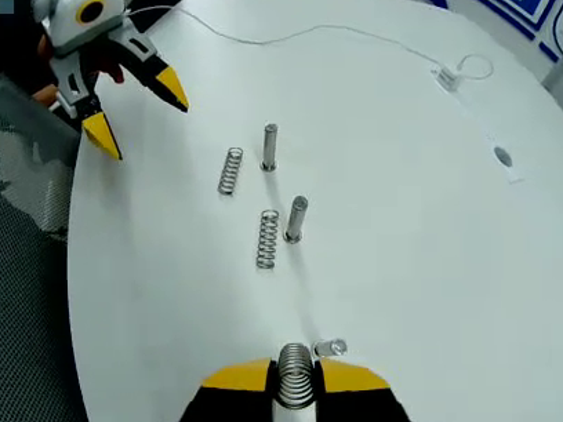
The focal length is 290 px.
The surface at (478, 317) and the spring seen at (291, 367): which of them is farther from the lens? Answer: The surface at (478, 317).
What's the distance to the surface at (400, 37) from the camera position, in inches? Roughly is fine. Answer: 20 in.
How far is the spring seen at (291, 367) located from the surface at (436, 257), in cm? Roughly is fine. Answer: 22 cm.
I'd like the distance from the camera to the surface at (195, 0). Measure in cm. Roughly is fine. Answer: 56 cm.
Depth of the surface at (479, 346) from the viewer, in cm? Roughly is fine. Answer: 22 cm.
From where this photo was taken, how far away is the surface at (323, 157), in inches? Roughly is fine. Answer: 12 in.
